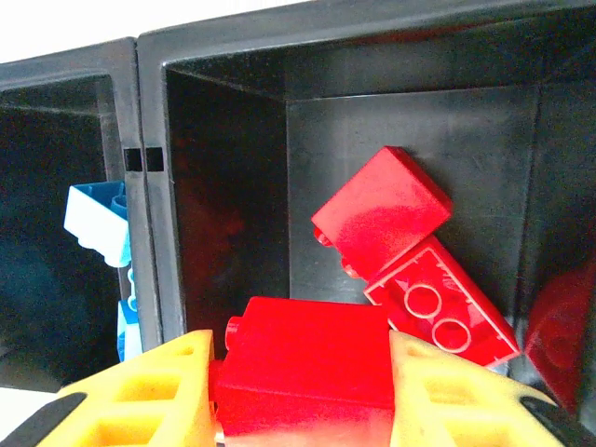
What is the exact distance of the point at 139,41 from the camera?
100 mm

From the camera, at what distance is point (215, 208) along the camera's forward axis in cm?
12.4

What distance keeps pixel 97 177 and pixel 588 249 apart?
0.229m

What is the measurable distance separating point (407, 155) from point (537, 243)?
5.4cm

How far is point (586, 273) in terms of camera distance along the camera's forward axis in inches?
3.00

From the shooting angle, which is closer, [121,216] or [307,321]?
[307,321]

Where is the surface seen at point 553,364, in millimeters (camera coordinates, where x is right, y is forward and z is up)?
(66, 92, -36)

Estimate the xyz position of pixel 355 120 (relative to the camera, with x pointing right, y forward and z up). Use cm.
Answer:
(2.5, 15.4, 4.3)

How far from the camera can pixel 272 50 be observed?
0.088 metres

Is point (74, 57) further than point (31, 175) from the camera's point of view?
No

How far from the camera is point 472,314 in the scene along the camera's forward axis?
0.130 m

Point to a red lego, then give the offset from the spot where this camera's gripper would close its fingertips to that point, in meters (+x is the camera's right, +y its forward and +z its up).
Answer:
[303,368], offset (0.000, -0.020, 0.004)

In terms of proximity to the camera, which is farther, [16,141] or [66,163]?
[66,163]

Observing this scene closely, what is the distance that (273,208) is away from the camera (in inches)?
6.34

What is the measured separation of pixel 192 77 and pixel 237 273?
0.230ft

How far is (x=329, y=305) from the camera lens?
90mm

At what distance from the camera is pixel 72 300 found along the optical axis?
0.206m

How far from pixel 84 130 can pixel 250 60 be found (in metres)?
0.153
